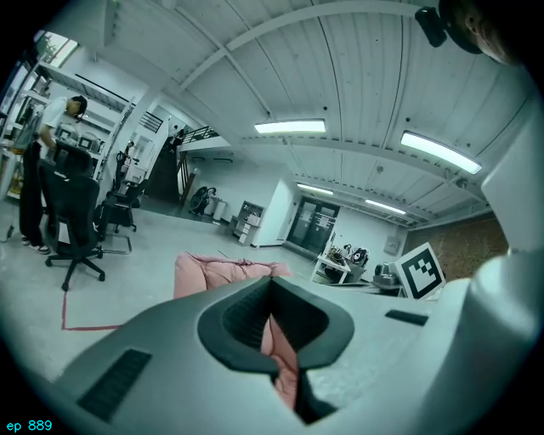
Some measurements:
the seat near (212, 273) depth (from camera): 0.47 m
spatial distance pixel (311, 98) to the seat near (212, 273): 2.28 m
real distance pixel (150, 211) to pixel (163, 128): 2.80 m
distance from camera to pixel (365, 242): 4.31 m
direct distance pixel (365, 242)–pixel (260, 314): 5.76 m
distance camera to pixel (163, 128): 2.86 m
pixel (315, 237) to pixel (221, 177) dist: 4.49 m
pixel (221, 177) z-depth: 4.84 m
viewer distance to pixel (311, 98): 1.42 m
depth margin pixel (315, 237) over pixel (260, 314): 4.86 m
